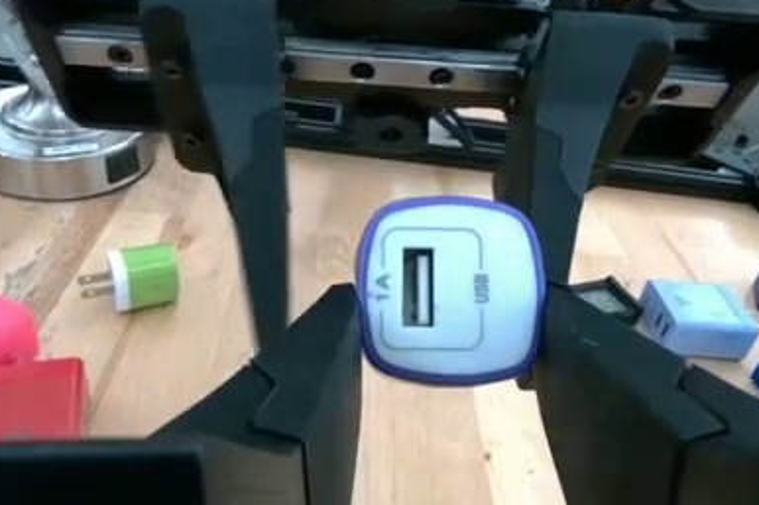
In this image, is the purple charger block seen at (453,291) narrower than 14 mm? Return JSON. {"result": false}
